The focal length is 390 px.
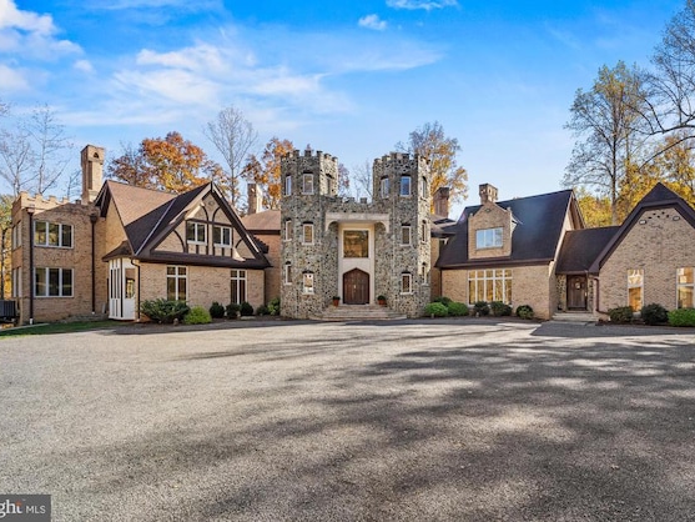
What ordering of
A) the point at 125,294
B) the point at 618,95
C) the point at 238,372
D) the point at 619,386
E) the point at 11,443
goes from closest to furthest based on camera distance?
the point at 11,443
the point at 619,386
the point at 238,372
the point at 125,294
the point at 618,95

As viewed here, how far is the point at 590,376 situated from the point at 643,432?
293 centimetres

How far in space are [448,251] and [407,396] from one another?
2066cm

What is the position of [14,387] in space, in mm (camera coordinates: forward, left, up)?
(7443, 6102, -2327)

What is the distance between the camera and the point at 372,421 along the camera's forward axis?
508 centimetres

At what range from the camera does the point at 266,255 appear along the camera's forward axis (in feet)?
88.6

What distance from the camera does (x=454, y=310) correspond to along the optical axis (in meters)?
22.6

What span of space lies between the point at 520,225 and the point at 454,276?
16.8 ft

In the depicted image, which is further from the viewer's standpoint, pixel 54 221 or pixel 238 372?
pixel 54 221

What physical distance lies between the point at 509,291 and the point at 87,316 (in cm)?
2376

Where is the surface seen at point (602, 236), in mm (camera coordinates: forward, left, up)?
(21073, -14254, 1360)

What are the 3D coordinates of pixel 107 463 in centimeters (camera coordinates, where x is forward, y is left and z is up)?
(414, 246, -209)

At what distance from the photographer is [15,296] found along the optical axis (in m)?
22.2

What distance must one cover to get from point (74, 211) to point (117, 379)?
19003 mm

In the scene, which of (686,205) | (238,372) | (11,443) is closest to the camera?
(11,443)

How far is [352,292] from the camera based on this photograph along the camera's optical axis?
23855 mm

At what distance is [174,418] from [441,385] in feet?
14.0

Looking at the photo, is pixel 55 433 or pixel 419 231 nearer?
pixel 55 433

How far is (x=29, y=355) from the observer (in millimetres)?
10949

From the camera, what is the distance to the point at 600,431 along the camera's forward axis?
4.61m

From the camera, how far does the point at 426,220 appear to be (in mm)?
23963

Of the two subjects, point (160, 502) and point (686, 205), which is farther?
point (686, 205)

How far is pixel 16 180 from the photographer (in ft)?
82.5
